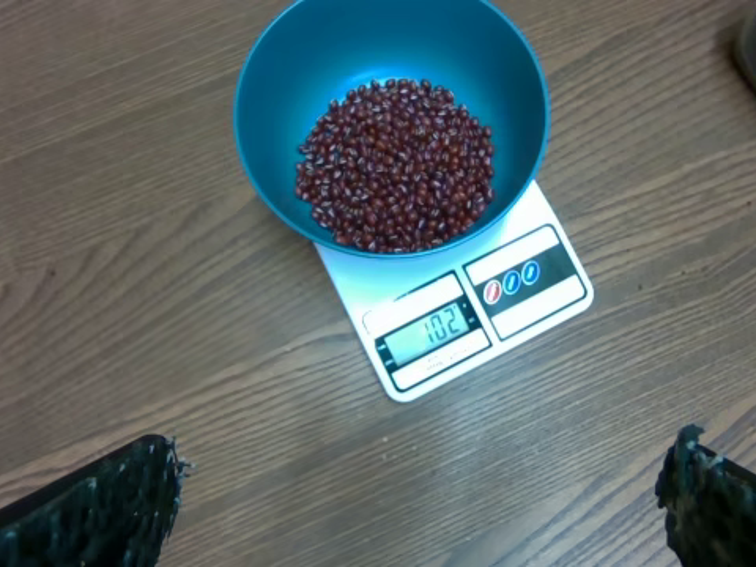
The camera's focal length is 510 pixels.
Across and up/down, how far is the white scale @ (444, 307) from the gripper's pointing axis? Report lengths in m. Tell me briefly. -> Shift 0.01 meters to the right and 0.09 meters down.
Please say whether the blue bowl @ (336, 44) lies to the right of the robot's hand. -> Nope
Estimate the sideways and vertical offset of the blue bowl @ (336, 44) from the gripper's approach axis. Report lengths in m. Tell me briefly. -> Go 0.06 meters to the left and 0.07 meters up.
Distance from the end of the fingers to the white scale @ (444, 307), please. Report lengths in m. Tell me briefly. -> The white scale @ (444, 307) lies roughly 0.24 meters from the fingertips.
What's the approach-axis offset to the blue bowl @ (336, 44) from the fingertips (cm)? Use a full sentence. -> The axial distance from the jaws to the blue bowl @ (336, 44) is 28 centimeters.
